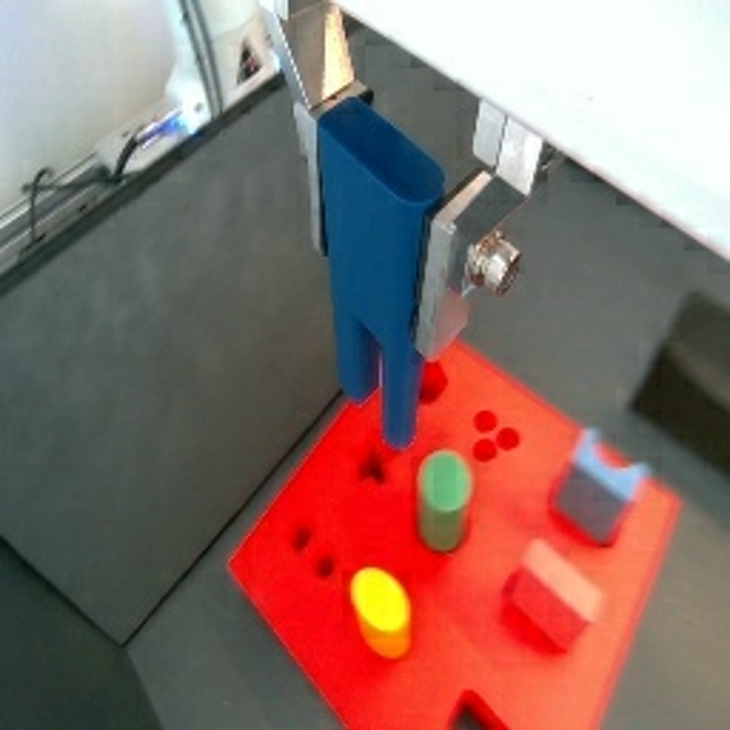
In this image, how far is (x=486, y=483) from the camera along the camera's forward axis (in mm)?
333

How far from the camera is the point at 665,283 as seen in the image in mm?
469

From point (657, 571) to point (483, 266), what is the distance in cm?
33.0

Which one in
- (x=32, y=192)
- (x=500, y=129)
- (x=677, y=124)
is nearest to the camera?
(x=677, y=124)

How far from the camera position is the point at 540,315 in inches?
18.33

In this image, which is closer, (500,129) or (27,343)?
(500,129)

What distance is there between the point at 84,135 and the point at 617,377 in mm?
876

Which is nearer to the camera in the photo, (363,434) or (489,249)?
(489,249)

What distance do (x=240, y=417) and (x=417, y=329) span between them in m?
0.287

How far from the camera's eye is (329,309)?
43.4cm

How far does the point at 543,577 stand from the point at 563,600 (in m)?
0.013

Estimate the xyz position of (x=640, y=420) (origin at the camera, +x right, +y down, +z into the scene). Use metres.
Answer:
(0.255, 0.036, 0.399)

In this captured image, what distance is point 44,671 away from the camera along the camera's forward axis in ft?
0.895

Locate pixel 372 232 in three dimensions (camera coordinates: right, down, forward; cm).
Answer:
(0.4, -2.9, 12.8)

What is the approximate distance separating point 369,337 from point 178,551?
0.274 m

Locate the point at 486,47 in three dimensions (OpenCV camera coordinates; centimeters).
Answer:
(2.2, -4.1, 7.6)

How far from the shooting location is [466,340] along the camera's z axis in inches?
18.11

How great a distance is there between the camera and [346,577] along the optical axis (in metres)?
0.311

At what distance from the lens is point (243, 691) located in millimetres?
328

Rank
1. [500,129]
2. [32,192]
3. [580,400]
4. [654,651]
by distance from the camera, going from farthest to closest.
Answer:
[32,192], [580,400], [654,651], [500,129]

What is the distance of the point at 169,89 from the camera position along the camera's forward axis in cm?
63.3

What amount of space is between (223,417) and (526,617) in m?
0.260

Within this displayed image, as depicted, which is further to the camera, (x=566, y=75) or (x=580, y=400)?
(x=580, y=400)
